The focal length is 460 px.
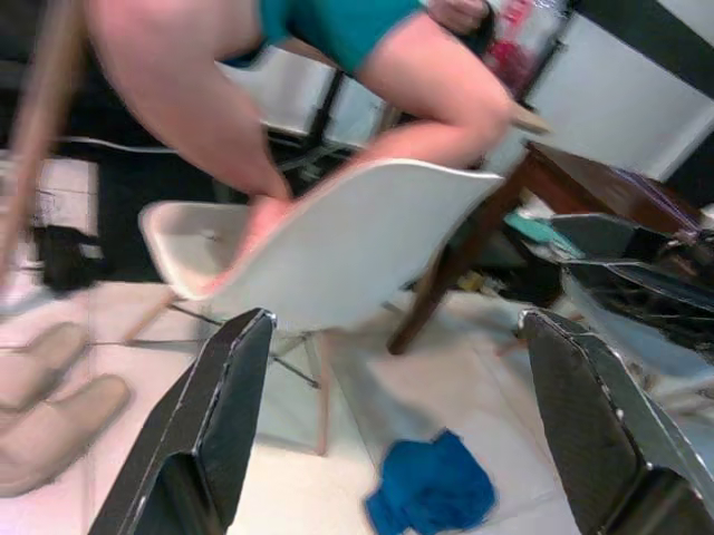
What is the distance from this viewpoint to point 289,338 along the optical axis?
1.18 m

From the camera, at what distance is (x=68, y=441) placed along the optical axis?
78.8 centimetres

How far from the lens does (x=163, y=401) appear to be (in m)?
0.08

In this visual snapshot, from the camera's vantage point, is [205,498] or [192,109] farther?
[192,109]

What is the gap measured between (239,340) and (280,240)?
0.45 metres

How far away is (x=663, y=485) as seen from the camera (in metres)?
0.07

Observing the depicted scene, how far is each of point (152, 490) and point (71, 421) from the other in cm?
90.2

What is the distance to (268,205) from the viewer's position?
714 millimetres

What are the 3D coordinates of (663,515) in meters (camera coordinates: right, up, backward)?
(0.045, -0.037, -0.066)

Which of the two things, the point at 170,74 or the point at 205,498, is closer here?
the point at 205,498

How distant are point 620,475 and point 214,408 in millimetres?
65

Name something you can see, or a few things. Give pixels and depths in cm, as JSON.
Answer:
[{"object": "dark wooden table", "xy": [590, 184], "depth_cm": 91.2}, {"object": "white chair", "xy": [358, 240], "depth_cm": 58.0}]

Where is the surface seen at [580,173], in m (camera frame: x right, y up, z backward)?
(0.469, 0.198, -0.947)

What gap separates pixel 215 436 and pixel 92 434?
36.61 inches

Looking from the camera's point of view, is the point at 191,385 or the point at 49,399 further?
the point at 49,399

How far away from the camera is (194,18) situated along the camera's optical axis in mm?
498

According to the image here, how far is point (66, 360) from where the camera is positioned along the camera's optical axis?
35.28 inches

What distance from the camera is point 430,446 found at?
1.08m
